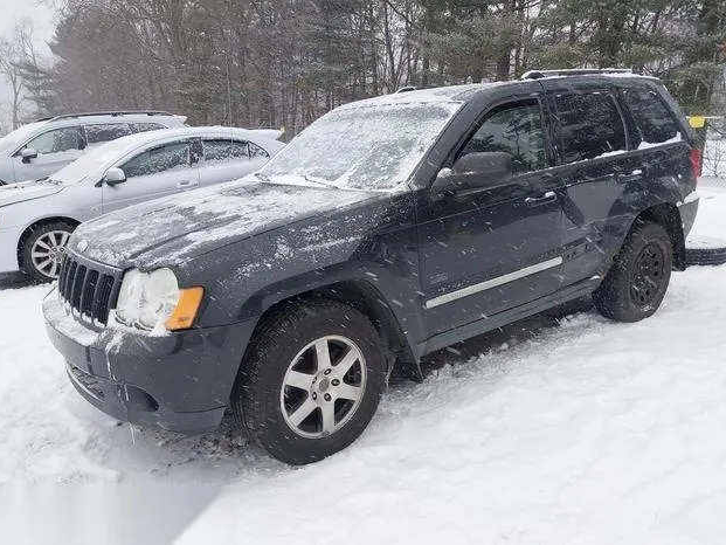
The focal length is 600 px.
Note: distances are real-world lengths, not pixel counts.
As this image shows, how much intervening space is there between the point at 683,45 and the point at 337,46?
13548 millimetres

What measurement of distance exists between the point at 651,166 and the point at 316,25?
22447 mm

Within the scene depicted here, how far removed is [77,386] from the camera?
3090mm

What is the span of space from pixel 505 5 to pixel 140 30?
23314 millimetres

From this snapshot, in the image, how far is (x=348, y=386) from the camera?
3.06 meters

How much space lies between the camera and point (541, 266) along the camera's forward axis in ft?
12.7

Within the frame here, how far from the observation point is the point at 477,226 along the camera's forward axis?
351 cm

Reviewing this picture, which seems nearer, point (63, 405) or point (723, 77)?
point (63, 405)

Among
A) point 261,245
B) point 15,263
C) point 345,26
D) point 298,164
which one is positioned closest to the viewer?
point 261,245

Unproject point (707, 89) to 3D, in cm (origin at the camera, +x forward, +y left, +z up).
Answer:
(1517, -866, 460)

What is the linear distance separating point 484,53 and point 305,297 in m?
16.6

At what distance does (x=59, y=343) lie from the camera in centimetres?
304

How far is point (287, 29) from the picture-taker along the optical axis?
86.6ft

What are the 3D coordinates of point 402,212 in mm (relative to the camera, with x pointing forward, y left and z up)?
(3198, -211, 319)

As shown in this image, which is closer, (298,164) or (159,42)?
(298,164)

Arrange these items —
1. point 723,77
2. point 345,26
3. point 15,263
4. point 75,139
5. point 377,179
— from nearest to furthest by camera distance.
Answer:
1. point 377,179
2. point 15,263
3. point 75,139
4. point 723,77
5. point 345,26

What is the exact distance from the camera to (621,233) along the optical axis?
14.3 feet

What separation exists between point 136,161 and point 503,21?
12.9m

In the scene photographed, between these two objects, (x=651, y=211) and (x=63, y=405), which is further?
(x=651, y=211)

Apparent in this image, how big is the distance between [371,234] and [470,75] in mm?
17365

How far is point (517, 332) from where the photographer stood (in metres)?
4.59

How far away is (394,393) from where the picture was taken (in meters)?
3.74

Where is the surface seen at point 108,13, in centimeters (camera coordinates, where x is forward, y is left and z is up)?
(3068, 1299, 1320)
